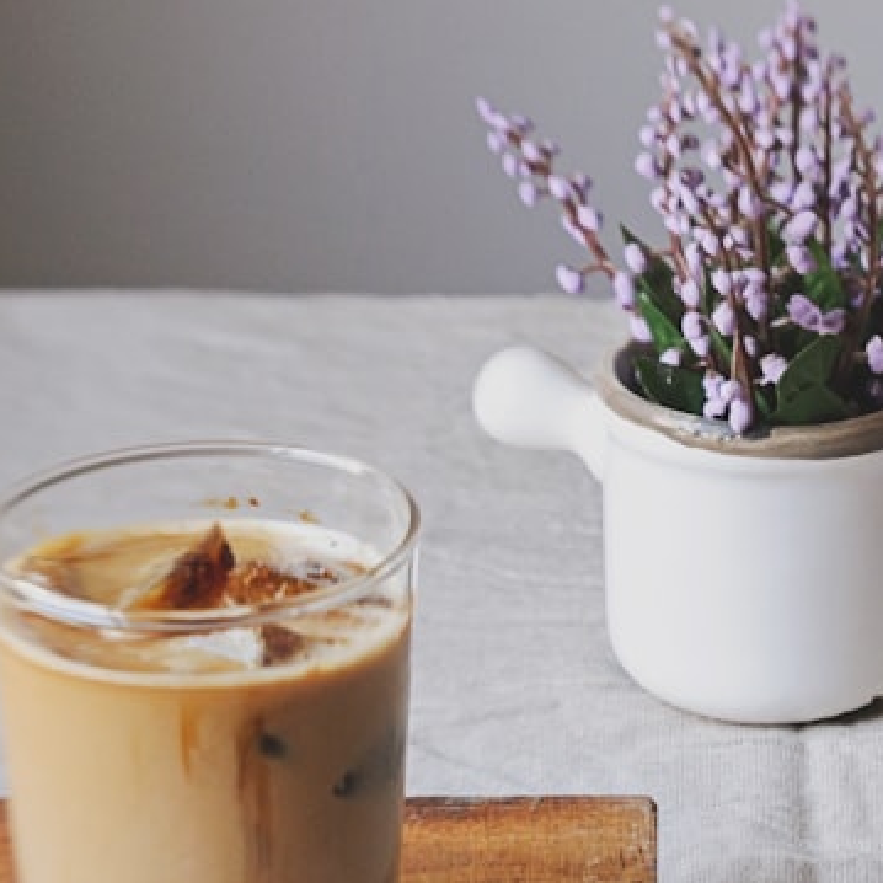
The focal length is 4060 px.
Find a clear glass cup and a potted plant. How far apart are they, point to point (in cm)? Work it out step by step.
Clear glass cup: pixel (207, 753), depth ≈ 69.7 cm
Potted plant: pixel (761, 372), depth ≈ 86.7 cm
Gap across the image ≈ 13.5 cm
Depth gap = 86.7 − 69.7 = 17.0 cm
Distance = √(gap across the image² + depth gap²) = √(13.5² + 17.0²) = 21.7 cm
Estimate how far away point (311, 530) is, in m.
0.736
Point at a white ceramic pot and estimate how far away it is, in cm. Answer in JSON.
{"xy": [746, 539], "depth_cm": 87.8}
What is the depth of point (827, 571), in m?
0.882
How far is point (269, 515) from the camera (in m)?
0.737
